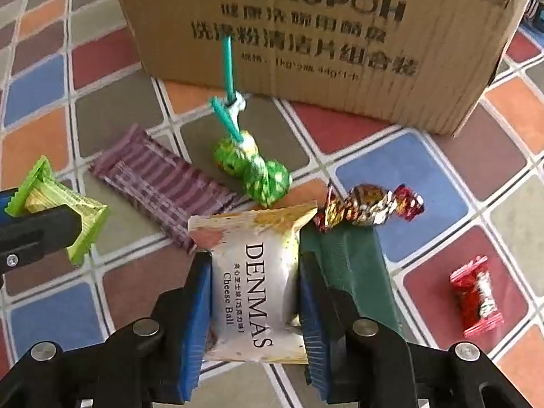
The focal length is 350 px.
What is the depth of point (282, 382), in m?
0.145
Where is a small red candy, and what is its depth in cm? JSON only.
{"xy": [478, 296], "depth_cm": 14.1}
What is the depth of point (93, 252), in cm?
18.5
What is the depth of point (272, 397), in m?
0.141
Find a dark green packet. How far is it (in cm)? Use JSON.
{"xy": [354, 265], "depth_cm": 16.2}
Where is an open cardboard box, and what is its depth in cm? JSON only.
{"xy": [317, 12], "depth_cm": 16.1}
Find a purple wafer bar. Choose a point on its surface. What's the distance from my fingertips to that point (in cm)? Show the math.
Where the fingertips would meet: at (256, 264), depth ≈ 12.9 cm
Purple wafer bar: at (165, 189), depth ≈ 19.6 cm
Forward = object depth − fingertip depth = 19.6 − 12.9 = 6.7 cm
Right of the fingertips ≈ -5.2 cm
Down from the fingertips ≈ -2.4 cm
Total distance = √(forward² + right² + down²) = √(6.7² + (-5.2)² + (-2.4)²) = 8.8 cm
